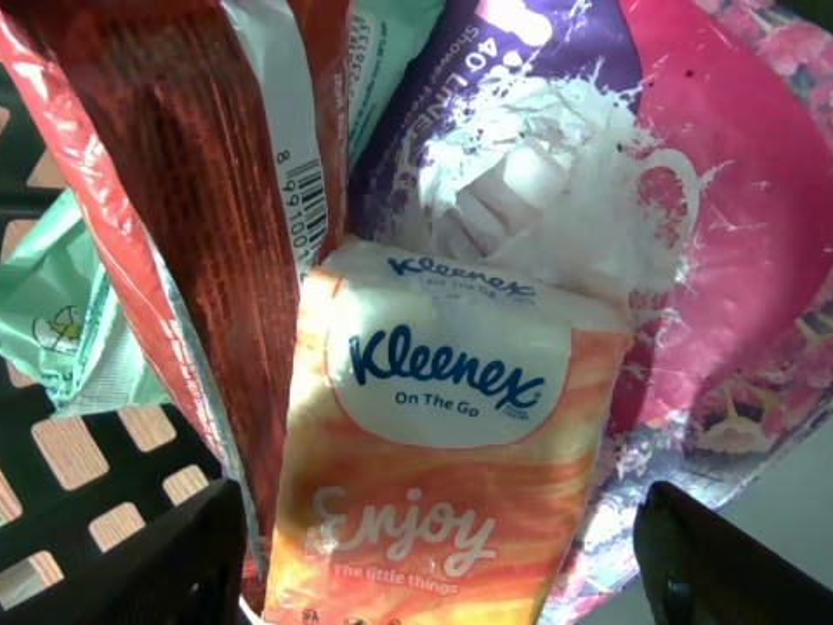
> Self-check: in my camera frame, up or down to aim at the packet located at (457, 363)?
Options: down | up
up
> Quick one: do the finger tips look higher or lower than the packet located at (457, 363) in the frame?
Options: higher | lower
lower
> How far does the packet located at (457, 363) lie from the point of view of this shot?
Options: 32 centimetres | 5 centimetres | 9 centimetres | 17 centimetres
9 centimetres
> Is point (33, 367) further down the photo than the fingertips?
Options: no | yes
no
